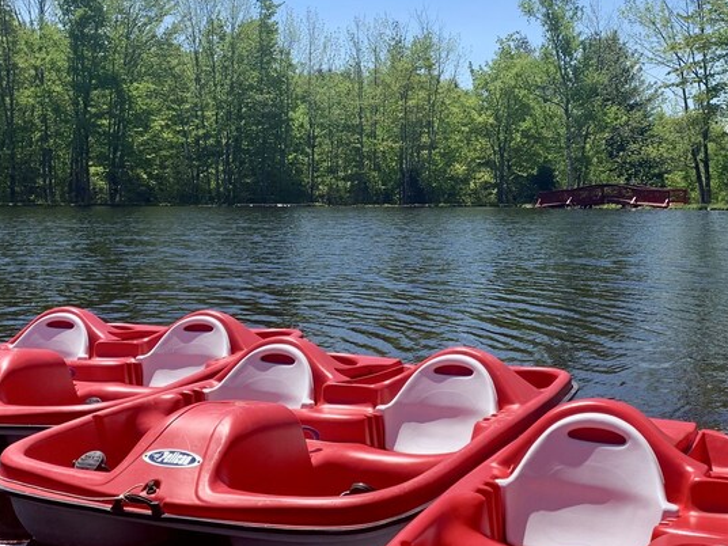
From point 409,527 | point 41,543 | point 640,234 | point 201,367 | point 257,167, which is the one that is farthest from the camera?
point 257,167

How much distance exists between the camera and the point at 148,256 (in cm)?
2664

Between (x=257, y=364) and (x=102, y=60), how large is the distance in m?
56.7

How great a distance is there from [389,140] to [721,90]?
26223 millimetres

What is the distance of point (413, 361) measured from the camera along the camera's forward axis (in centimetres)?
1243

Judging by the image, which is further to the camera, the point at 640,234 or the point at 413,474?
the point at 640,234

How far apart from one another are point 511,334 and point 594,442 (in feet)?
31.9

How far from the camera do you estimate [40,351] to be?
8.00m

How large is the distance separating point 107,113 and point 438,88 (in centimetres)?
2557

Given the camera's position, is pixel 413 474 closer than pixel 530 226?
Yes

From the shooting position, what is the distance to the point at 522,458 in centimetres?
475

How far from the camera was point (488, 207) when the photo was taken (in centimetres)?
6597

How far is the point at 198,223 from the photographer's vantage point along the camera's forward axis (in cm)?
4227

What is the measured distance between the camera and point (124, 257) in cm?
2618

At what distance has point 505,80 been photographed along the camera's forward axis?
67.4m

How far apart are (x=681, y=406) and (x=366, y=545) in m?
6.07

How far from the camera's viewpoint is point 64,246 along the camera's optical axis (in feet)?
95.5

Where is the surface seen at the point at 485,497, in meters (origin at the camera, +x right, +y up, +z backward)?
(0.64, -1.18, -4.50)

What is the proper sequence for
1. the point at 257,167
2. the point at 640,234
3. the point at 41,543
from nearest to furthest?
the point at 41,543
the point at 640,234
the point at 257,167

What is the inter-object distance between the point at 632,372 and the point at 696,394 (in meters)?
1.21

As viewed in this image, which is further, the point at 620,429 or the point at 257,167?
the point at 257,167

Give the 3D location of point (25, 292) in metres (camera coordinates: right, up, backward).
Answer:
(-7.09, -0.44, -18.97)

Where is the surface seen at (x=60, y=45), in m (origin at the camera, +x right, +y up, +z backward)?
(-19.98, 15.00, -60.39)
